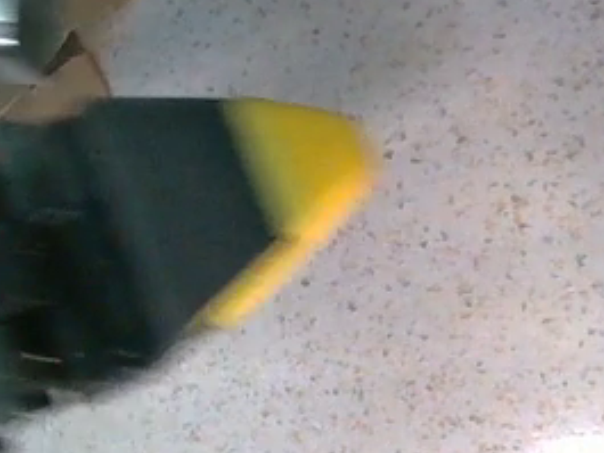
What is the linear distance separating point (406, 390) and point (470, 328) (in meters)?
0.042

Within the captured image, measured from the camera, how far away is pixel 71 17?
40.2 centimetres

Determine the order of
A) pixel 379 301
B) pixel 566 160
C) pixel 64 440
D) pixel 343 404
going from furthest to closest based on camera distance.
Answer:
pixel 64 440, pixel 343 404, pixel 379 301, pixel 566 160

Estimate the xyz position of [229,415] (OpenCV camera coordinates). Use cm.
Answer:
(-3.2, 8.6, 41.8)

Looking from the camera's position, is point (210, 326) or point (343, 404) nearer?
point (210, 326)

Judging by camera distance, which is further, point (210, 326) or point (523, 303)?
point (523, 303)

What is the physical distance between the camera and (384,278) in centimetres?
33.9

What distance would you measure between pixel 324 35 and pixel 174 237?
0.158 m

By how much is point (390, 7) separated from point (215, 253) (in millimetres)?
147

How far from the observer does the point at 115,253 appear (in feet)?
0.646

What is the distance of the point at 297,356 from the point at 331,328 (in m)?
0.025

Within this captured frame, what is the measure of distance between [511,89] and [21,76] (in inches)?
5.84

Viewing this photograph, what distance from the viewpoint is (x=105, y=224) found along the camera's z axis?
19.7cm

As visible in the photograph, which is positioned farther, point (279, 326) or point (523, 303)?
point (279, 326)

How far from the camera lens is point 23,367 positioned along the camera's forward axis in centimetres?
19.7

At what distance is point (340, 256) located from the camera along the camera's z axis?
0.351m

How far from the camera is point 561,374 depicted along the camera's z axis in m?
0.297

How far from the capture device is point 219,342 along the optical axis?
0.410 meters

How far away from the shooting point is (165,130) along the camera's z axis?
20.1 cm

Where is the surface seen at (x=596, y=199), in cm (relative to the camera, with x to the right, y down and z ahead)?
(9.3, -0.9, 27.5)

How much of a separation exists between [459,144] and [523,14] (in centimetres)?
5.0

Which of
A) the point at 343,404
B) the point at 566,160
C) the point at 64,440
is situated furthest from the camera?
the point at 64,440

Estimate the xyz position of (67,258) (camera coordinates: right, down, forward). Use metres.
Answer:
(-0.051, 0.007, 0.203)
